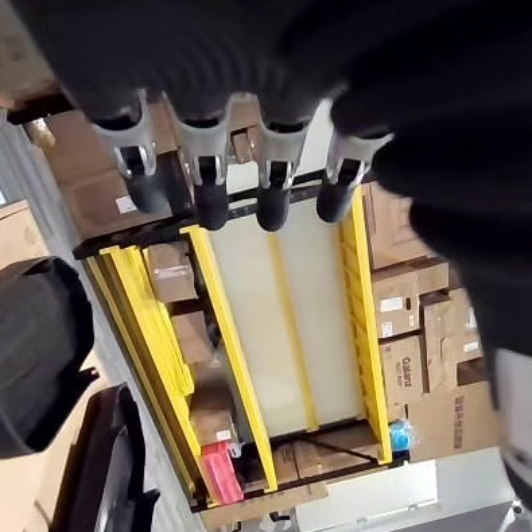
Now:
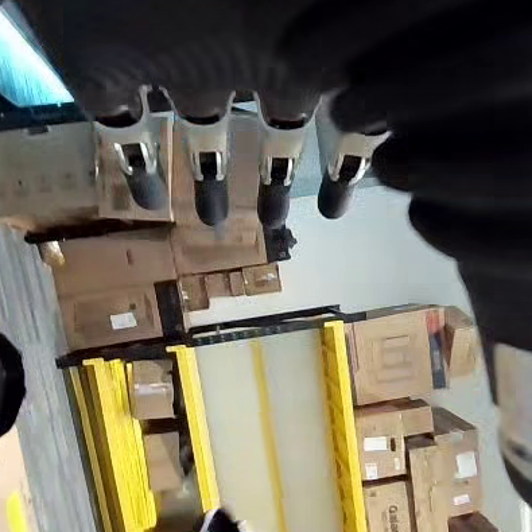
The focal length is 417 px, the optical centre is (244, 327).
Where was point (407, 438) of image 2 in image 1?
[422, 296]
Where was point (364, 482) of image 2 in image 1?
[380, 340]
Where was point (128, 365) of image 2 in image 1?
[144, 251]
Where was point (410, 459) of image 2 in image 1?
[424, 315]
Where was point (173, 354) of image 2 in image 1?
[187, 236]
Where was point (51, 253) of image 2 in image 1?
[40, 133]
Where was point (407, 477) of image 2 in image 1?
[420, 331]
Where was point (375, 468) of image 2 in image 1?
[390, 326]
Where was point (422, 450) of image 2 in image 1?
[436, 306]
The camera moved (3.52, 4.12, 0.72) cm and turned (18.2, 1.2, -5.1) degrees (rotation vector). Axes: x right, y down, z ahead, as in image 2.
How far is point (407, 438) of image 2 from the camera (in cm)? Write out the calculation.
In image 1: (422, 296)
Lens distortion: small
Without the rotation = (422, 296) rotated by (-18.2, -1.2, 5.1) degrees = (414, 446)
Disparity in y = 446 − 438 = 8 px, too small to triangulate
Estimated depth ≈ 195.6 cm
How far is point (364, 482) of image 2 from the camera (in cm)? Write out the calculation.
In image 1: (380, 340)
Lens distortion: small
Without the rotation = (380, 340) rotated by (-18.2, -1.2, 5.1) degrees = (371, 491)
Disparity in y = 491 − 482 = 9 px, too small to triangulate
Estimated depth ≈ 194.4 cm
